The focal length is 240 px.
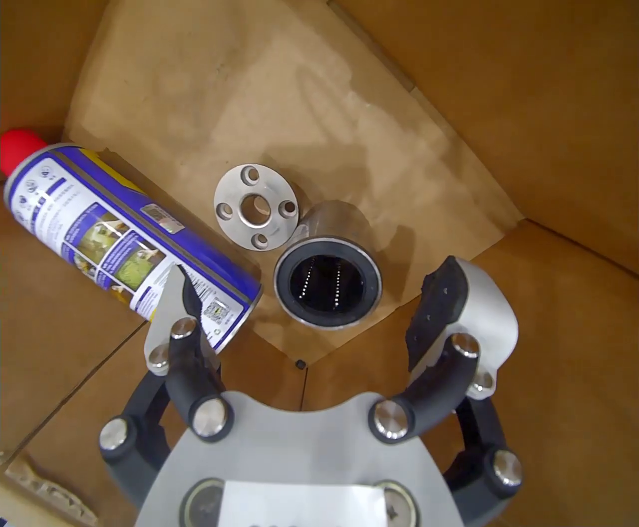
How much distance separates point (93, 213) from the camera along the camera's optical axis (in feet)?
0.43

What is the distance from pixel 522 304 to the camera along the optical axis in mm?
118

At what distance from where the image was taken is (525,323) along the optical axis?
0.11m

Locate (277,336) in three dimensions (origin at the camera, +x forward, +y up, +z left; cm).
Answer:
(21.9, -7.3, 3.0)

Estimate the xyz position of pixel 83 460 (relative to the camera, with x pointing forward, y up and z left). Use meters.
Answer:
(0.101, -0.096, 0.106)

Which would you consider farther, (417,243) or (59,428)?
(417,243)

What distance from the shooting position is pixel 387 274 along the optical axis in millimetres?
179

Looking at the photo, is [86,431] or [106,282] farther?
[106,282]

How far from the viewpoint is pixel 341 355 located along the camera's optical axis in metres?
0.21

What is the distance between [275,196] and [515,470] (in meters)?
0.15

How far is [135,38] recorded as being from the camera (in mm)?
133

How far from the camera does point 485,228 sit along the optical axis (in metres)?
0.15

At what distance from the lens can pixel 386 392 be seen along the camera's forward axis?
0.494 feet

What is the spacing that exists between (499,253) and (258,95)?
181mm

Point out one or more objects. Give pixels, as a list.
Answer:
- red cap [21,150]

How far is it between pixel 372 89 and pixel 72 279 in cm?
22.2

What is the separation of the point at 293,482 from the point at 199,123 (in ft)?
0.60
